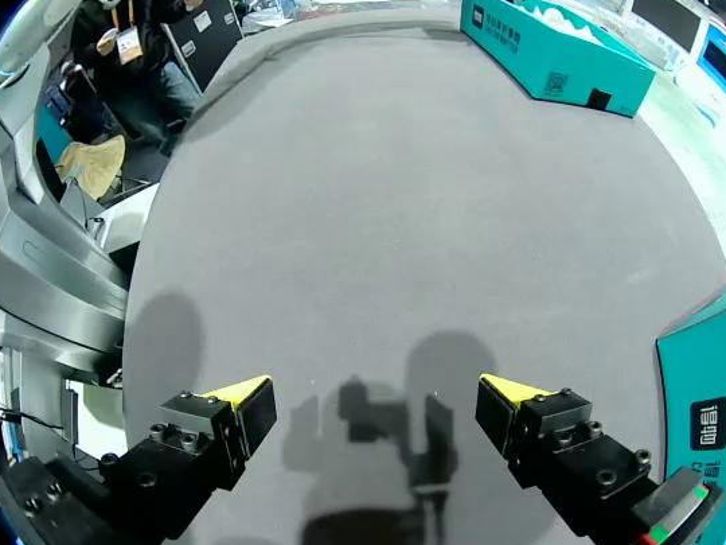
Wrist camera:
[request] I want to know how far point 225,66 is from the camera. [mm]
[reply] 533 mm
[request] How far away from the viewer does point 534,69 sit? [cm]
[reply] 30.6 cm
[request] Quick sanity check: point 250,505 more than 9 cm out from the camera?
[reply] yes
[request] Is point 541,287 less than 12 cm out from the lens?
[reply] no
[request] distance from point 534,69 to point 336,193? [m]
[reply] 0.384 m
